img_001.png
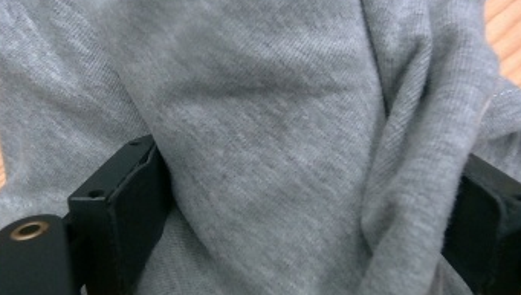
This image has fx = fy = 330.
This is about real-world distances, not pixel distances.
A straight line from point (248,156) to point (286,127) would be 12 mm long.
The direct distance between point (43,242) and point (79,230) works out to 8 mm.
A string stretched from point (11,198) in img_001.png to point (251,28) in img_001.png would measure 85 mm.
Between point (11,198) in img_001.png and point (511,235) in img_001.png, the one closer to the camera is point (511,235) in img_001.png.
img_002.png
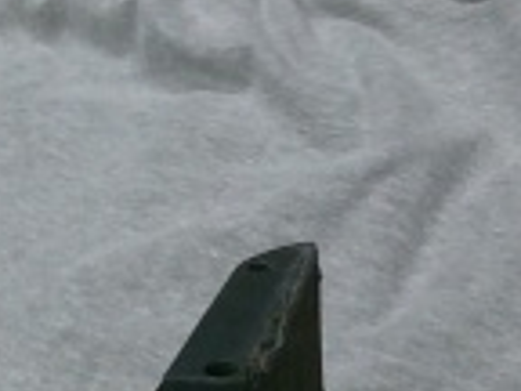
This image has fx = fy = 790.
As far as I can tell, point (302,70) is 289 mm from the camera.
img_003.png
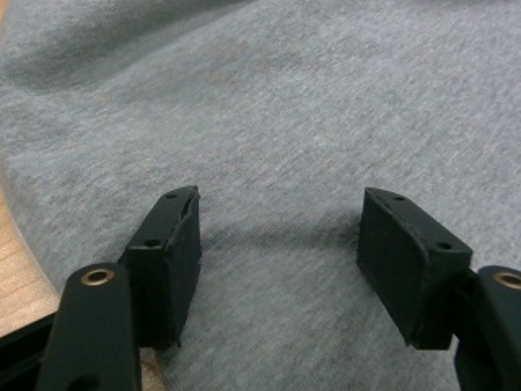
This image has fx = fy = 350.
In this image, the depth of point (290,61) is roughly 146 mm.
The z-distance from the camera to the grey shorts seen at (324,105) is 131 mm.
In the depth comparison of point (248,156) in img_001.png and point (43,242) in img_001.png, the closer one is point (43,242) in img_001.png.
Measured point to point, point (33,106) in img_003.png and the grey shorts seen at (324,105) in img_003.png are 104 mm apart.
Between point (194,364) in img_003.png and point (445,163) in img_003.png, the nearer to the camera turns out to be point (194,364) in img_003.png.
